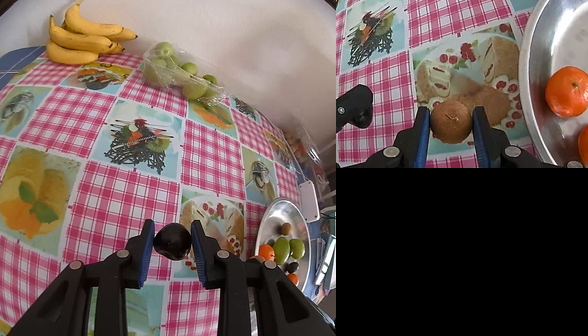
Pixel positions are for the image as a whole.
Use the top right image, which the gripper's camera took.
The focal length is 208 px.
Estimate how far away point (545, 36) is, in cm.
17.4
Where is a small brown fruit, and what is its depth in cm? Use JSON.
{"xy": [450, 126], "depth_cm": 11.2}
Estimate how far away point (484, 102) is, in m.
0.189
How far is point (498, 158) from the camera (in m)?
0.075
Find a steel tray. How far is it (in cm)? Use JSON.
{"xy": [568, 9], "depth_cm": 17.8}
